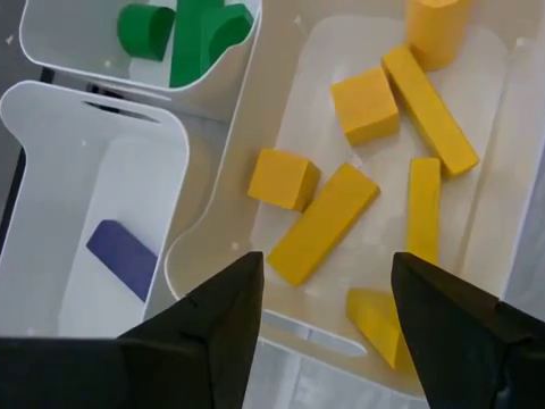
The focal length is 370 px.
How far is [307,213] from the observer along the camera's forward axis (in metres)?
0.216

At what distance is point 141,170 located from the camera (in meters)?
0.279

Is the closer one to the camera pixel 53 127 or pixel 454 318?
pixel 454 318

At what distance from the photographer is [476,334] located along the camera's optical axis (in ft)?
0.203

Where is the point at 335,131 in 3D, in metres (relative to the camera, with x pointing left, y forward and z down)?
(-0.040, 0.231, -0.046)

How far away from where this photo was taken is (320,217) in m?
0.213

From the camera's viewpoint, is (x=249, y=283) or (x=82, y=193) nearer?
(x=249, y=283)

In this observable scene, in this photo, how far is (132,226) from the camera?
277mm

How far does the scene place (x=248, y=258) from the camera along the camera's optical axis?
10.2 cm

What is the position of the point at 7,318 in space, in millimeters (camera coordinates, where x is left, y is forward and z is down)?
(186, 260, 80)

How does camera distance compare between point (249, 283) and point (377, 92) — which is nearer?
point (249, 283)

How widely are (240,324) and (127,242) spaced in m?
0.203

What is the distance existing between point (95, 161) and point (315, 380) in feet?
0.736

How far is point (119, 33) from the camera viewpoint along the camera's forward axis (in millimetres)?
273

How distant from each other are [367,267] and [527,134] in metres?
0.108

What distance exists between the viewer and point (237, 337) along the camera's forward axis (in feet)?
0.264

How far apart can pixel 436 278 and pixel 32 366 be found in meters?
0.077

